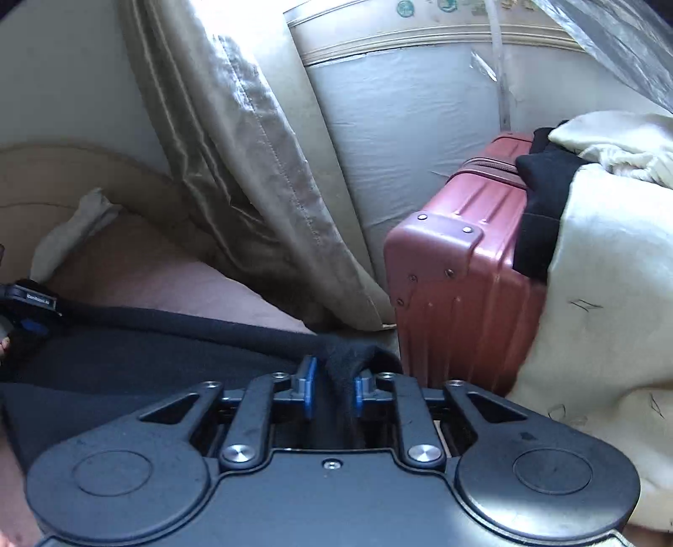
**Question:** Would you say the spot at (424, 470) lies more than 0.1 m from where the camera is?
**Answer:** no

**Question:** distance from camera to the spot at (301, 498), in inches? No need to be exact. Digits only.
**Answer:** 2

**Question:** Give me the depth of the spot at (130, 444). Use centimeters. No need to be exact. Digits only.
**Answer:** 5

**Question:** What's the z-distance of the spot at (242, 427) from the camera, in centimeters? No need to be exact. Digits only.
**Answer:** 7

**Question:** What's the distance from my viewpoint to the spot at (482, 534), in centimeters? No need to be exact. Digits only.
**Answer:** 3

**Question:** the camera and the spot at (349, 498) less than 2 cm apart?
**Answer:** no

